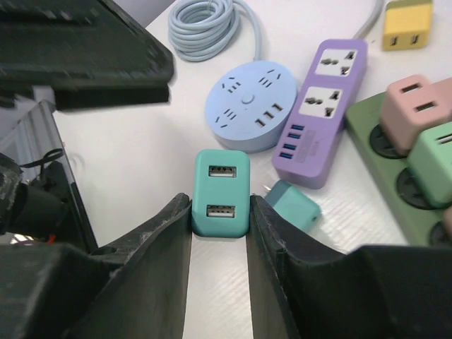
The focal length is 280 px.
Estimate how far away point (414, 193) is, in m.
0.205
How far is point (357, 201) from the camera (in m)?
0.247
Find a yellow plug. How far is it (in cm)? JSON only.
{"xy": [407, 17], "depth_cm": 27.5}
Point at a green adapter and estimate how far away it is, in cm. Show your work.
Position in the image: (220, 206)
Endpoints: (219, 236), (223, 149)
Size in pixels = sqrt((223 - 219)**2 + (236 - 149)**2) = 87 px
Real size ~ 3.8 cm
Depth = focal length * real size / size in pixels = 280 * 3.8 / 87 = 12.2 cm
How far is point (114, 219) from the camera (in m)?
0.353
